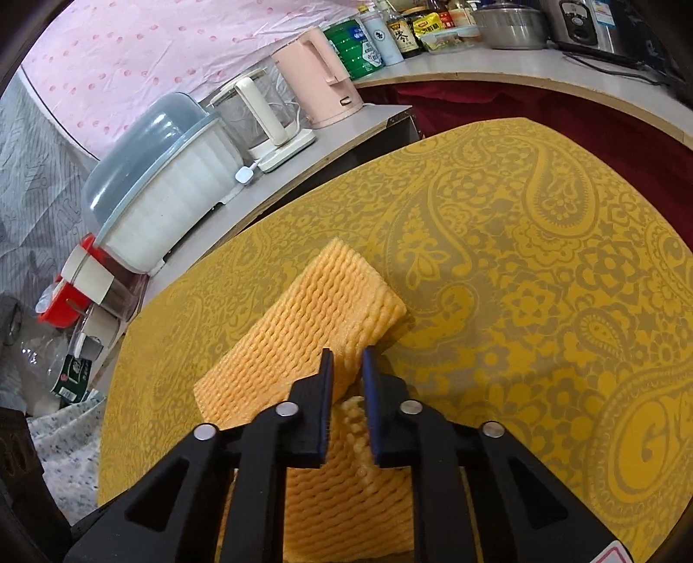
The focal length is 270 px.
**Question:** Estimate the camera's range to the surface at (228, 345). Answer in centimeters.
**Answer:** 19.4cm from the camera.

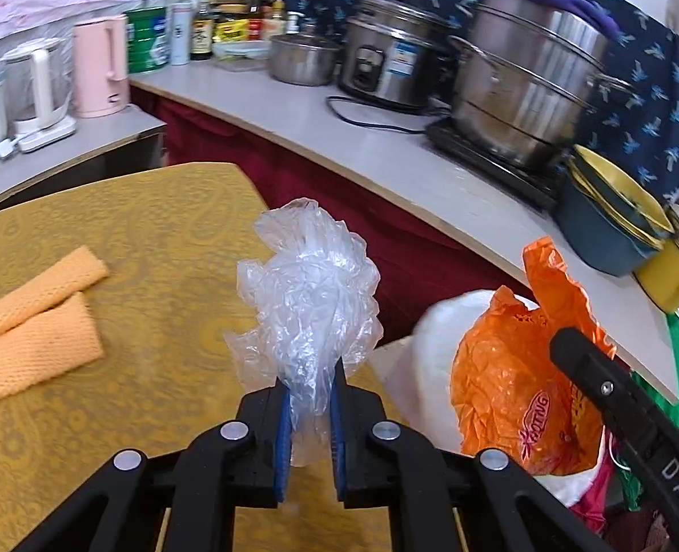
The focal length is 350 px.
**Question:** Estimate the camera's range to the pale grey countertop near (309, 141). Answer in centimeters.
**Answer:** 53.2cm from the camera.

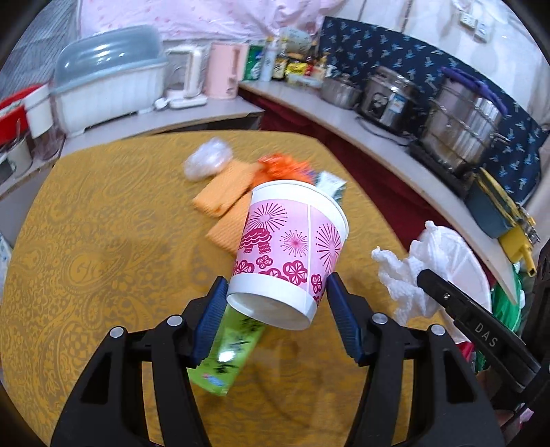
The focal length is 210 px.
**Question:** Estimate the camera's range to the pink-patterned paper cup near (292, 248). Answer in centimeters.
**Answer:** 10.9cm from the camera.

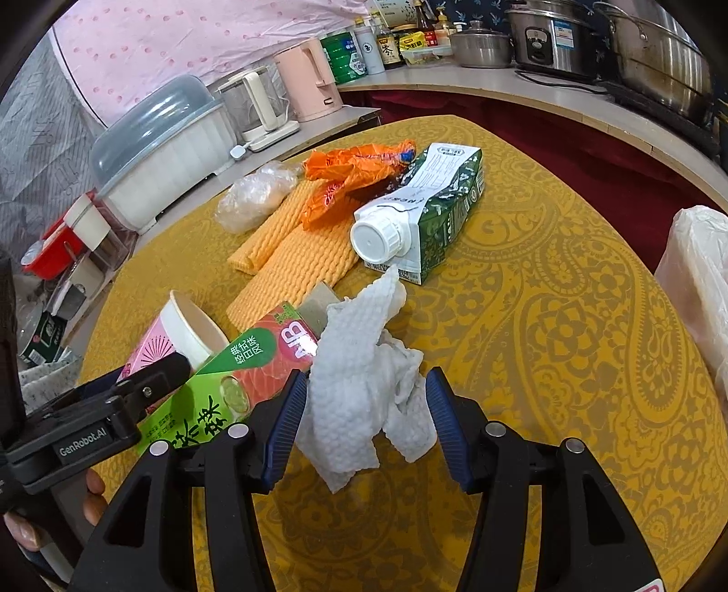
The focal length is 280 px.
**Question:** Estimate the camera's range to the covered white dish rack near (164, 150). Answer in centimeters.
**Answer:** 44.7cm from the camera.

